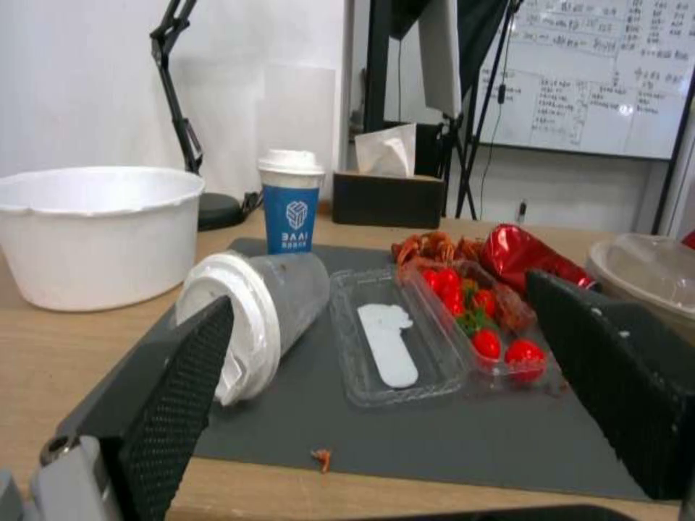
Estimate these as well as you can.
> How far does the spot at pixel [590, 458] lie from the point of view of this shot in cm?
Maybe 25.5 cm.
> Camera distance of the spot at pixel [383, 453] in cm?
The camera is 25.0 cm from the spot at pixel [383, 453].
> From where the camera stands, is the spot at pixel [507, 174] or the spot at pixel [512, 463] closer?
Going with the spot at pixel [512, 463].
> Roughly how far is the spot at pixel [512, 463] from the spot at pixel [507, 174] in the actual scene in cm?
Best guess: 271.5 cm.
